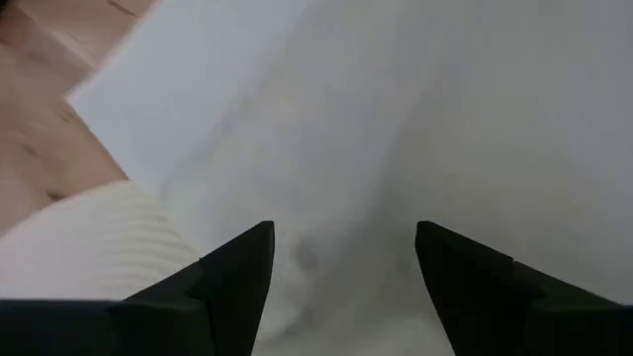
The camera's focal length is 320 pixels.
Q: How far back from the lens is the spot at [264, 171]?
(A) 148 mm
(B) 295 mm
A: (A) 148 mm
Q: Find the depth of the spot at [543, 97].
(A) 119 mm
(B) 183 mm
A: (A) 119 mm
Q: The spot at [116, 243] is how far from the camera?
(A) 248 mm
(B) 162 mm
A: (B) 162 mm
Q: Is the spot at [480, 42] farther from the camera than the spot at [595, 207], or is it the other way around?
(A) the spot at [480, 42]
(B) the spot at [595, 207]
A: (A) the spot at [480, 42]
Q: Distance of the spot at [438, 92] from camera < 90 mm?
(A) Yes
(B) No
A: (B) No
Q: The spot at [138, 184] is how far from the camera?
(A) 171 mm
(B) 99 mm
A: (A) 171 mm
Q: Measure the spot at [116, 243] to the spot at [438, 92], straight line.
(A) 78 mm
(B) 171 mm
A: (B) 171 mm
